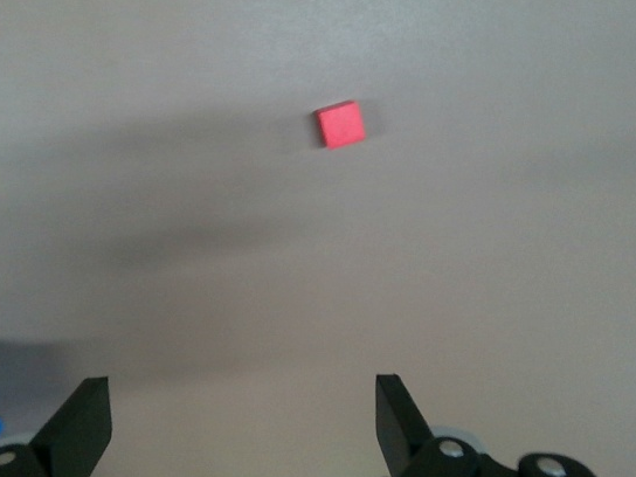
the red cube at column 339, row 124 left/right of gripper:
right
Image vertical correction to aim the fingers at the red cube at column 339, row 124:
up
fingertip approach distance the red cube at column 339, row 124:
26.9 centimetres
